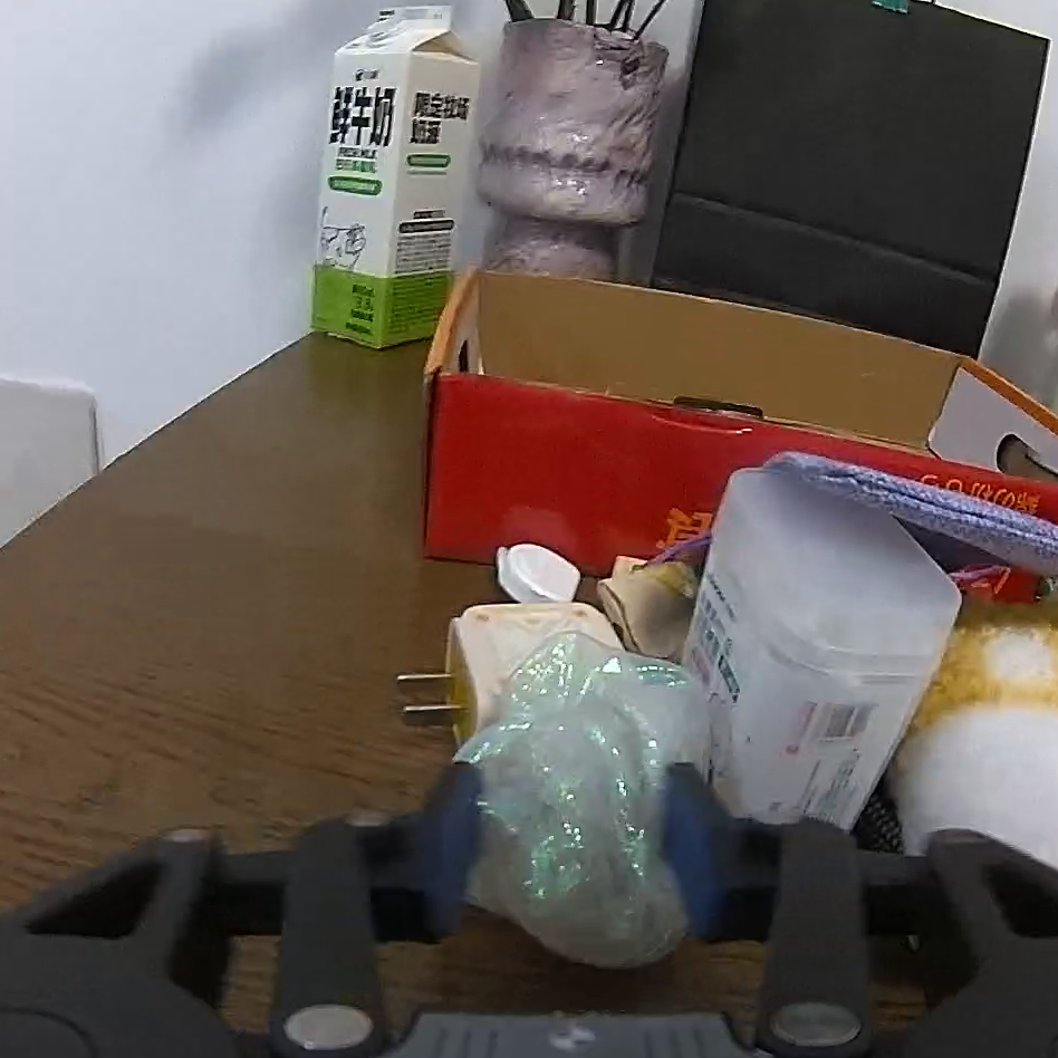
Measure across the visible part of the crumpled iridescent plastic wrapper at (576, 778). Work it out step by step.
Real span ≈ 6.3 cm
Opposite edges: (562, 957), (589, 634)
Apparent span = √((589 - 562)² + (957 - 634)²) = 324 px
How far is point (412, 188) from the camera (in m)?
0.480
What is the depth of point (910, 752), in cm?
18.7
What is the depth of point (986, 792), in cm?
16.2
